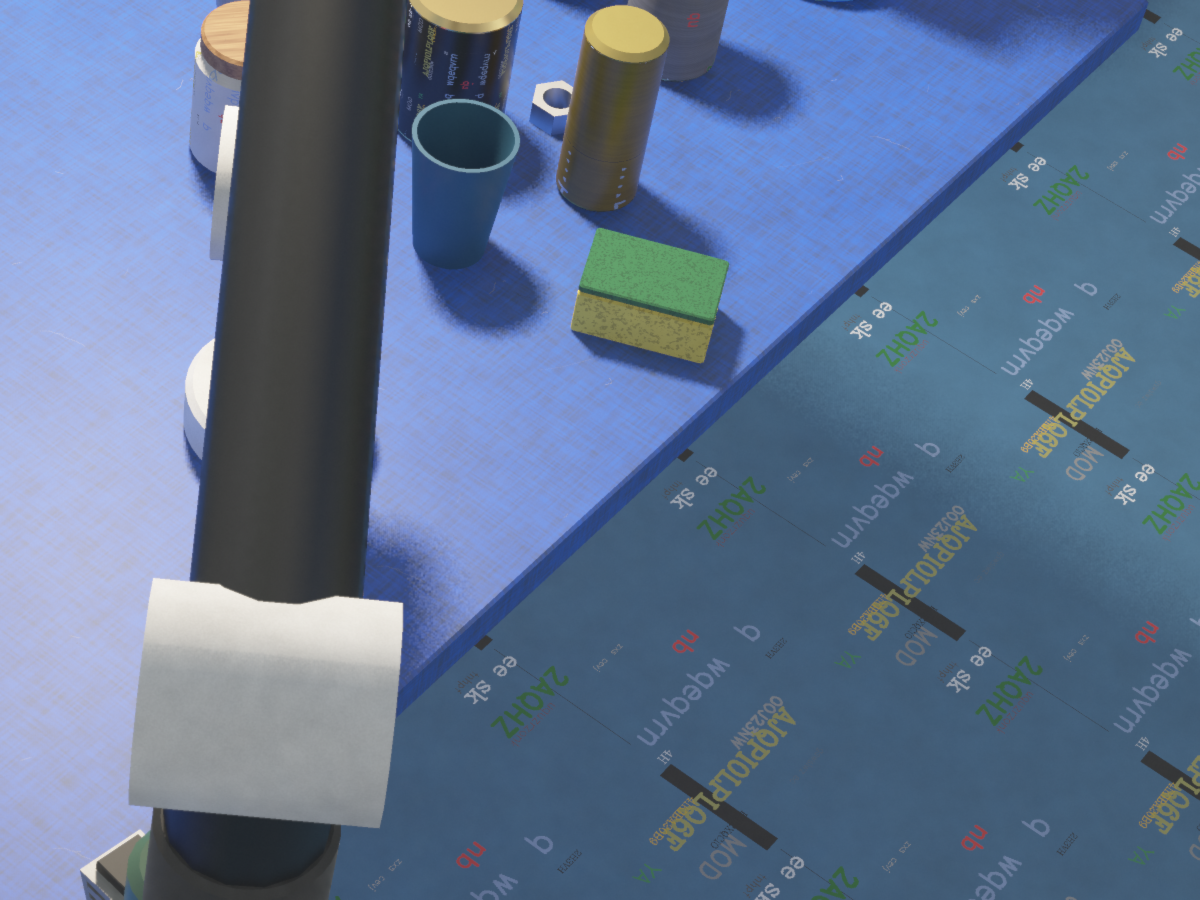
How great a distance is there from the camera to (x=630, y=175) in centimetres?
187.4

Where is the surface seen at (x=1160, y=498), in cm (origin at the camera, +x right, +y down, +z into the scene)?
(58.3, 5.0, 306.0)

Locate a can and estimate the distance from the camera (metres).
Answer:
(611, 107), 1.823 metres

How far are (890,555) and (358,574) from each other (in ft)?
6.261

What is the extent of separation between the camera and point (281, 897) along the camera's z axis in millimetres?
1098

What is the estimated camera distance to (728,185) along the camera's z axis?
6.331ft

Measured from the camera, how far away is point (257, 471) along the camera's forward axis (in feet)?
3.527

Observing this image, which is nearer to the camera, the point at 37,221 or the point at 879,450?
the point at 37,221

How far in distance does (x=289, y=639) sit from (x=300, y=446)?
0.081m

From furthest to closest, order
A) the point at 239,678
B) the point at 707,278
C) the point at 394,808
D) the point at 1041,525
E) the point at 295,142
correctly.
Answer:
the point at 1041,525, the point at 394,808, the point at 707,278, the point at 295,142, the point at 239,678

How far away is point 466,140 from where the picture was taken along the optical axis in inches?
71.83

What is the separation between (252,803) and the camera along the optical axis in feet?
3.425

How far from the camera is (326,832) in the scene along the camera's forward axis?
110.1 centimetres

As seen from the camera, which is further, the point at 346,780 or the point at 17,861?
the point at 17,861

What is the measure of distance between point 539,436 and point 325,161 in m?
0.631

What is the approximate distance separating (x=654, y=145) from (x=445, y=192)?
0.702 ft

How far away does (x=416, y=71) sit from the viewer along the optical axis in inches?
73.39

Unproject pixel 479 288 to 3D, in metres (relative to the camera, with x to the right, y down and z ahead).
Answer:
(-0.075, -0.101, 1.830)

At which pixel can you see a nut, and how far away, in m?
(545, 106), 1.929 m
